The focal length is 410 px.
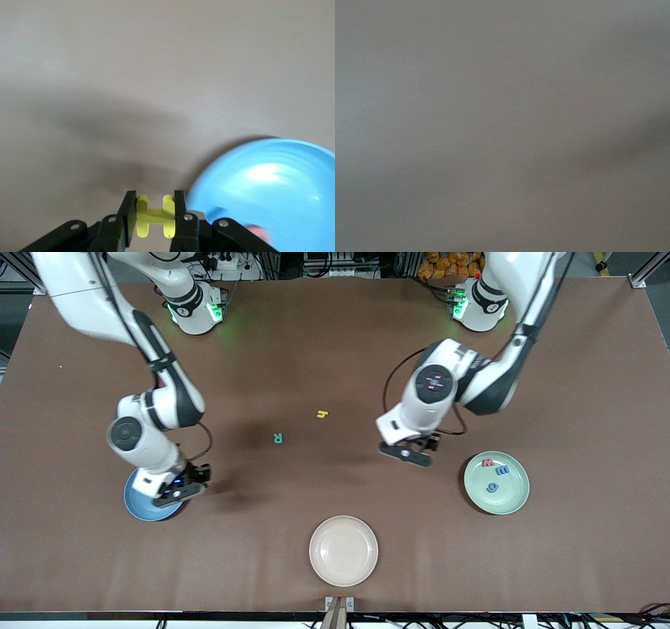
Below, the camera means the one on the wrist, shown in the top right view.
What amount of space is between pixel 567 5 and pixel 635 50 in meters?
0.058

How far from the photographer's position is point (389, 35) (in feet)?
1.004

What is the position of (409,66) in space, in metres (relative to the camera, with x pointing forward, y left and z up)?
(0.308, 0.068, 0.044)

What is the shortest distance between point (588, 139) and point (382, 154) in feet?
0.519

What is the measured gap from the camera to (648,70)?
296 millimetres

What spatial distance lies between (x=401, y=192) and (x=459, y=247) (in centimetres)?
6.4

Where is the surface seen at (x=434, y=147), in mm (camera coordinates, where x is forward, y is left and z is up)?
(314, 52, -17)

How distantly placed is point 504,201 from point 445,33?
13.3cm

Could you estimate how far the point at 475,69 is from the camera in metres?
0.305

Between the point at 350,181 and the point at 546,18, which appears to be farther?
the point at 350,181

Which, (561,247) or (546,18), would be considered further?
(561,247)

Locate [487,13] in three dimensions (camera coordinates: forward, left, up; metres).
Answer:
(0.299, 0.010, 0.080)

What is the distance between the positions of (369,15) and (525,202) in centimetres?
18.0

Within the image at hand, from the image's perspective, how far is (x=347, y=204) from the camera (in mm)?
325

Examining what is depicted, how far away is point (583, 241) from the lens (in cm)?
31.6

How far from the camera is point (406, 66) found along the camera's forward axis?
30.8cm

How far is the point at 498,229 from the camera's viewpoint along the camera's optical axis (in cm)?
31.9

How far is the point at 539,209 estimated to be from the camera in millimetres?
315

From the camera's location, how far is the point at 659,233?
0.311 meters

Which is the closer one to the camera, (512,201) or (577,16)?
(577,16)

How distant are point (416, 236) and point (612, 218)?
6.13 inches
